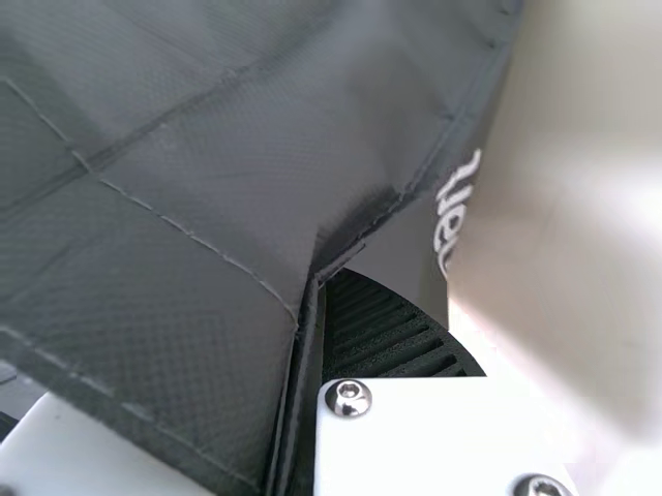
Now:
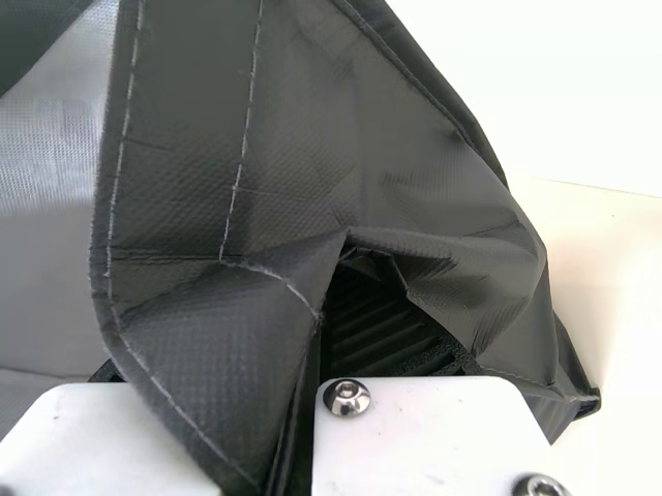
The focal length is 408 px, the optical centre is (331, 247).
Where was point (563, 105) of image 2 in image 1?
out of view
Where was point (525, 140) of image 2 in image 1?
out of view
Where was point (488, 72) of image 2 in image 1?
out of view
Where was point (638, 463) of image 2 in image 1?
out of view
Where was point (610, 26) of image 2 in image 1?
out of view
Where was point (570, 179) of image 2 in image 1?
out of view
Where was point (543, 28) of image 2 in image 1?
out of view
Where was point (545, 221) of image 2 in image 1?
out of view
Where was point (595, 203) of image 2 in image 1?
out of view
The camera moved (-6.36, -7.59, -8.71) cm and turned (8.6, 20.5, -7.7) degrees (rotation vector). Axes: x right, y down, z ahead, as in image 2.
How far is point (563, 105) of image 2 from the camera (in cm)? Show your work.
In image 1: out of view, so can't triangulate
Estimated depth ≈ 30.6 cm
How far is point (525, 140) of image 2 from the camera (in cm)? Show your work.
In image 1: out of view, so can't triangulate
Estimated depth ≈ 36.5 cm
